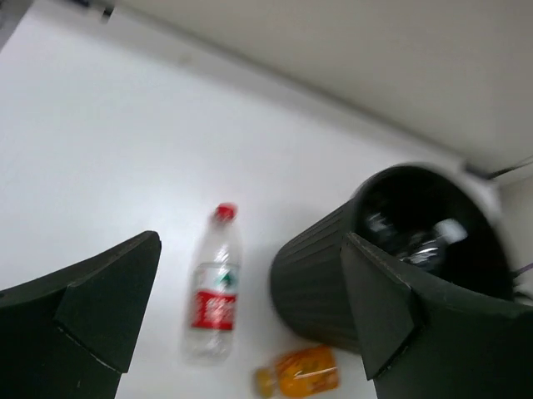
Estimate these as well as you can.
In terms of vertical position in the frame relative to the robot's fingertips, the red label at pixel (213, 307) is further down.
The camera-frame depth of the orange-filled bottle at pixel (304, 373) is 47.2 centimetres.
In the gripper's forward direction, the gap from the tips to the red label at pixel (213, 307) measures 9.1 centimetres.
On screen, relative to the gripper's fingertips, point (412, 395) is lower.
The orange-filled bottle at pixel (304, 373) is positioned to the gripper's right.
